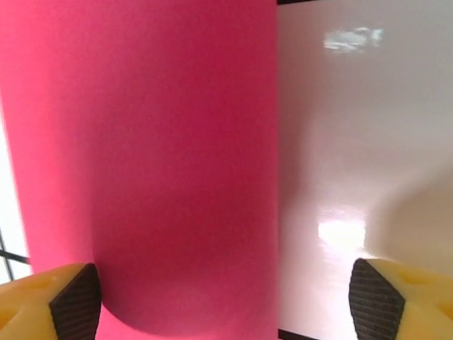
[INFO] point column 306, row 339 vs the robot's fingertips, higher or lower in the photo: lower
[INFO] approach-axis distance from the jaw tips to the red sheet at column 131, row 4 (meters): 0.02
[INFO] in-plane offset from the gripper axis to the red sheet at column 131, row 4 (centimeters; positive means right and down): -2, -6
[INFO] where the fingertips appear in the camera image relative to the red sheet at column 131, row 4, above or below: below
